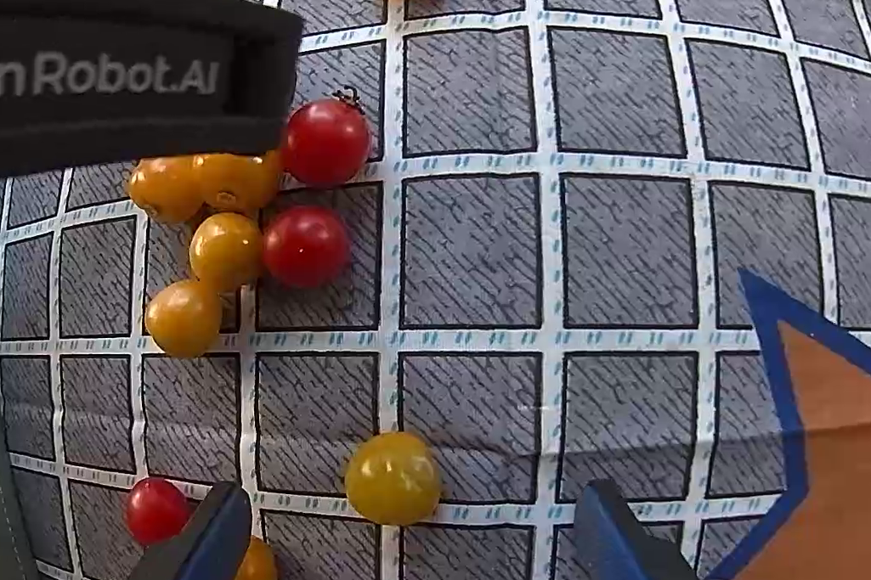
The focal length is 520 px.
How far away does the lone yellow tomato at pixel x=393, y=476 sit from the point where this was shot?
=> ~112 mm
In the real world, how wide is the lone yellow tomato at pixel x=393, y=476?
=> ~22 mm
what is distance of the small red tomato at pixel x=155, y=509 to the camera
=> ~128 mm
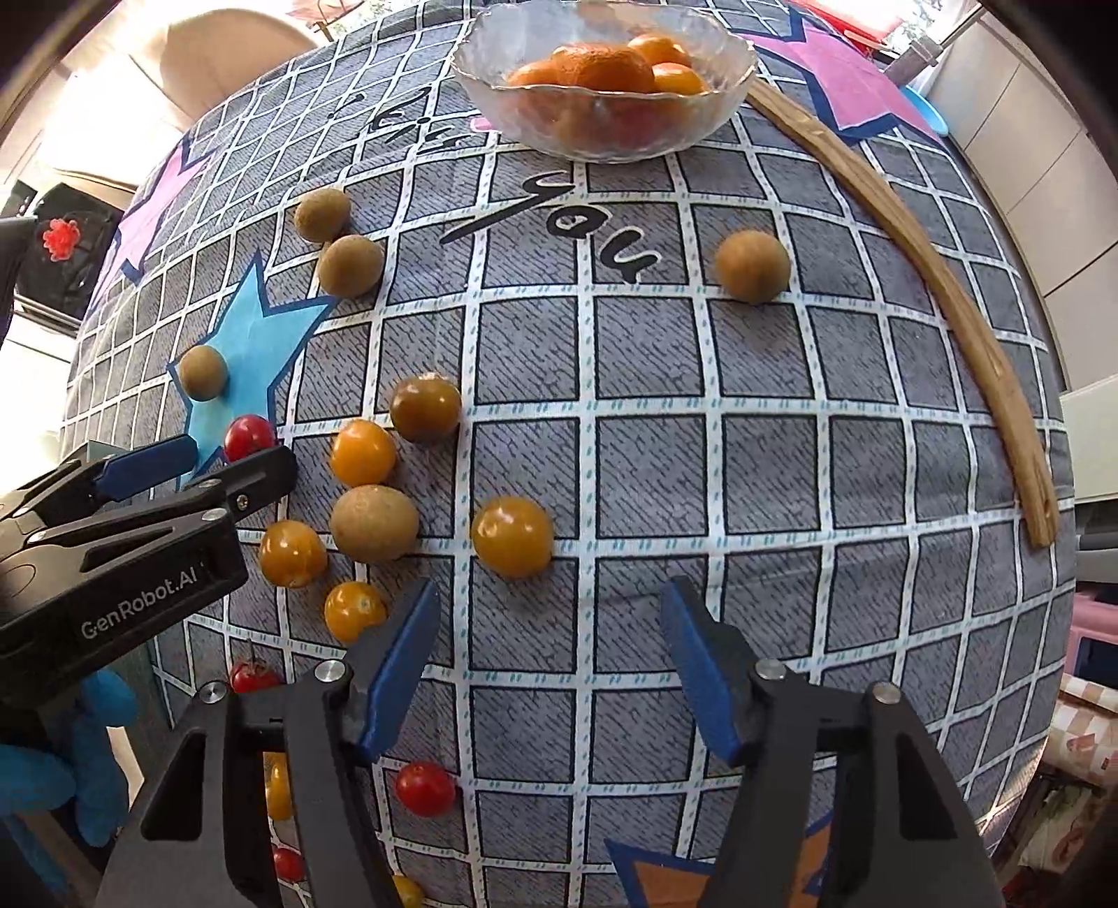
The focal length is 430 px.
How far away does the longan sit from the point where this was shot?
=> ~119 mm
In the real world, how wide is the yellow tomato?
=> ~24 mm
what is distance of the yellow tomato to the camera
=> ~117 mm
